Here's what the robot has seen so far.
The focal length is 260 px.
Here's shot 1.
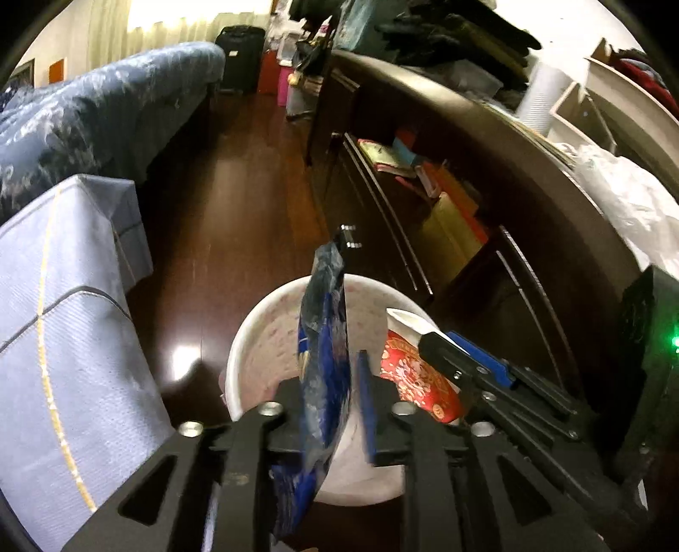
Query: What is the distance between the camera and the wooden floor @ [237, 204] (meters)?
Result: 0.941 m
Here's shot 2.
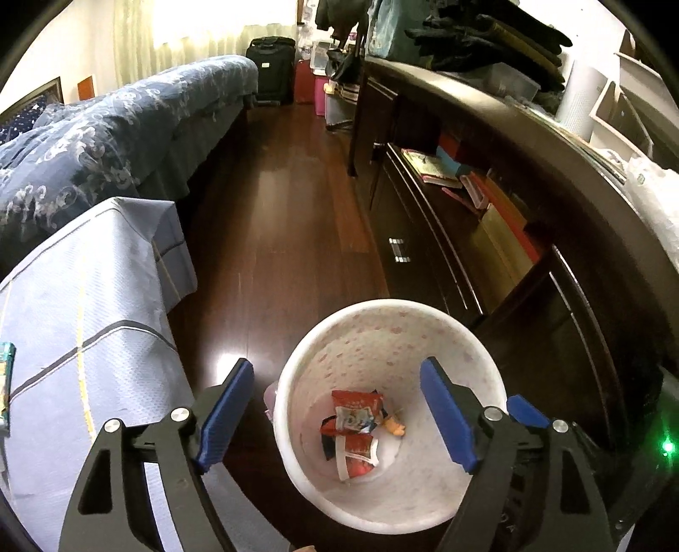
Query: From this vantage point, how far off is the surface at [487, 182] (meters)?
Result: 0.391 m
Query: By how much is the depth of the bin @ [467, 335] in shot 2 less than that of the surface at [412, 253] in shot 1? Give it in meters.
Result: 0.204 m
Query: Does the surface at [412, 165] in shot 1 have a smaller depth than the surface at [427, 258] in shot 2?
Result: No
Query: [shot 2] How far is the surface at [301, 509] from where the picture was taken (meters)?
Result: 0.419 m
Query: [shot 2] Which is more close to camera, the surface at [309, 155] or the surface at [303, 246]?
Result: The surface at [303, 246]
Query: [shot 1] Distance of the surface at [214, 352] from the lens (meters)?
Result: 0.612 m
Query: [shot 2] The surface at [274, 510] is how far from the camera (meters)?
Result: 0.410 m
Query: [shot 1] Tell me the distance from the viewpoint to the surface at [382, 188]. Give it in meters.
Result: 0.554 m
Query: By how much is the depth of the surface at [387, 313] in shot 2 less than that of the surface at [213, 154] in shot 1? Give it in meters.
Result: 0.860 m
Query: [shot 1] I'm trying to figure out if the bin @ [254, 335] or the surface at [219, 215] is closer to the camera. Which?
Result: The bin @ [254, 335]
